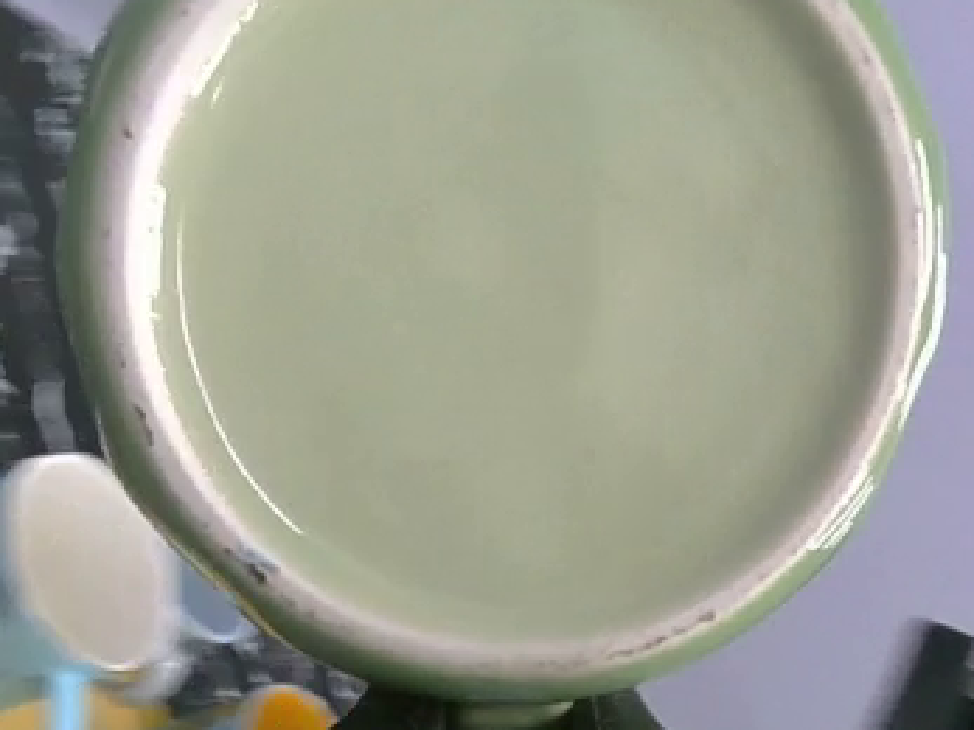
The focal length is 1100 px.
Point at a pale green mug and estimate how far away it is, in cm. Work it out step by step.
Pixel: (506, 220)
Opposite edges: (63, 266), (941, 266)
Apparent span = 941 - 63 = 878 px
Physical span ~ 7.0 cm
Depth = focal length * physical span / apparent span = 1100 * 7.0 / 878 = 8.8 cm
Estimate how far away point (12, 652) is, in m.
0.360
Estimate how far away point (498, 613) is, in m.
0.093
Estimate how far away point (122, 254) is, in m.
0.083
